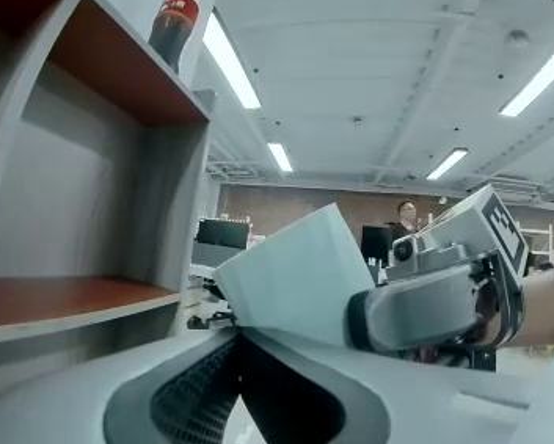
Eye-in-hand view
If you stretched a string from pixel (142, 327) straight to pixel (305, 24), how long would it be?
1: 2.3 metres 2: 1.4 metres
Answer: 1
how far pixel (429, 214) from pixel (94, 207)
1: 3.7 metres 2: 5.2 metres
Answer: 2
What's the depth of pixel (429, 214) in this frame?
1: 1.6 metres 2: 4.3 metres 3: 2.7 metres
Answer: 2
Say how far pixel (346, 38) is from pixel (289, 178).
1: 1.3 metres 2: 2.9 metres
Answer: 2
